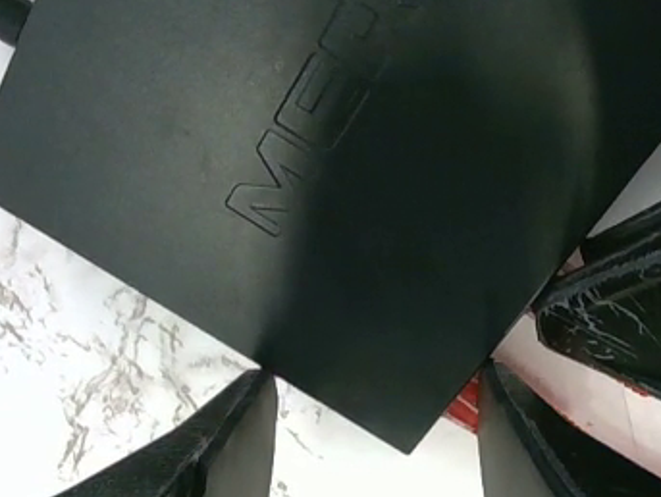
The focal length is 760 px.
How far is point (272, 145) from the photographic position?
0.426 feet

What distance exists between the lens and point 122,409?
0.606 ft

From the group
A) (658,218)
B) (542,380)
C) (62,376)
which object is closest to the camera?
(658,218)

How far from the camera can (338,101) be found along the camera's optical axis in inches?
4.93

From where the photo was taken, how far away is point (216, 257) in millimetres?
139

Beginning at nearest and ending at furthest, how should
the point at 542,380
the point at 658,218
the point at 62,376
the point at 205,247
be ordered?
the point at 658,218 → the point at 205,247 → the point at 542,380 → the point at 62,376

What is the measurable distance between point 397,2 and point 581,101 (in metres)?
0.03

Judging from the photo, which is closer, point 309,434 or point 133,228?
point 133,228

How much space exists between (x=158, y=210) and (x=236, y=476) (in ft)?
0.17

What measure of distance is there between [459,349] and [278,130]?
0.05 metres

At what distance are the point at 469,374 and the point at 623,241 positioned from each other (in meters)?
0.04

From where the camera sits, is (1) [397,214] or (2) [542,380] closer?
(1) [397,214]

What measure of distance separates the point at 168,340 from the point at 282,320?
0.150 feet

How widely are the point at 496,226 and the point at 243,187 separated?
1.73 inches

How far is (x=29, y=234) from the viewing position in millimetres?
173

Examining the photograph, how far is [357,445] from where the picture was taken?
0.583 ft

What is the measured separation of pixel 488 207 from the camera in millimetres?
126

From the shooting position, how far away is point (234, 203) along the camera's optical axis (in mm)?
135

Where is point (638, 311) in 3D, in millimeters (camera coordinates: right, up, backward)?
(48, -10, -114)

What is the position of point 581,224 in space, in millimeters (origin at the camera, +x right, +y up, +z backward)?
(42, 4, -124)

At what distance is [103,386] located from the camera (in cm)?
18.4

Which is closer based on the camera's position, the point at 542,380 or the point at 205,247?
the point at 205,247

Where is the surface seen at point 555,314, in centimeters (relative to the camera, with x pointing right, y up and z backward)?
(4.1, -1.2, -13.4)
